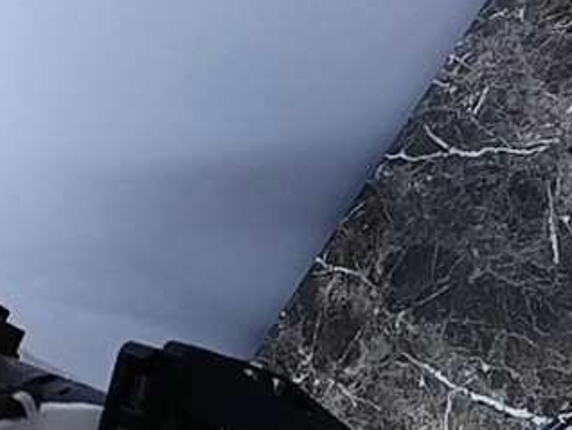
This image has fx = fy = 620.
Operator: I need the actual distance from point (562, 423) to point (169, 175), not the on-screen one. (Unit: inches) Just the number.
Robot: 21.6
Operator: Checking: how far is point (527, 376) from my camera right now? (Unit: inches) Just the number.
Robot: 16.6
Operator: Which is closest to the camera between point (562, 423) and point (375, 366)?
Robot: point (562, 423)
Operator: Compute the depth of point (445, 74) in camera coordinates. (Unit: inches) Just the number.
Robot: 30.4
